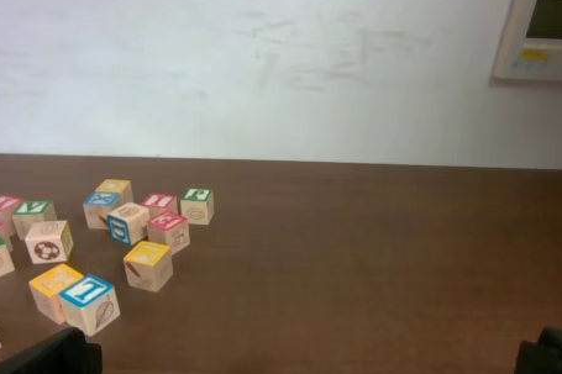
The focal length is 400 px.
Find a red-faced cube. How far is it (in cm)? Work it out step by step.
Location: (168, 226)
Endpoints: (147, 233), (188, 233)
Apparent size = 188 − 147 = 41 px
True size ≈ 4.0 cm
Depth = focal length × true size ÷ apparent size = 400 × 4.0 ÷ 41 = 39.0 cm
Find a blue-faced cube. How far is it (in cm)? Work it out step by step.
Location: (88, 299)
Endpoints: (67, 319), (114, 289)
Apparent size = √((114 − 67)² + (319 − 289)²) = 56 px
True size ≈ 4.1 cm
Depth = focal length × true size ÷ apparent size = 400 × 4.1 ÷ 56 = 29.3 cm
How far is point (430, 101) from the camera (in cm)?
59.1
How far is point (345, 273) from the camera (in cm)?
39.3
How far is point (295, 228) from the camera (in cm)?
46.0
